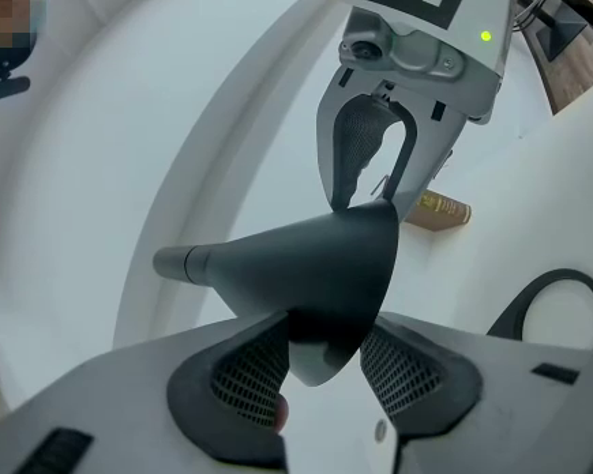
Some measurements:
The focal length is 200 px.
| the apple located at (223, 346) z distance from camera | not visible |
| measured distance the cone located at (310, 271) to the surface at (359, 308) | 0.035 meters |
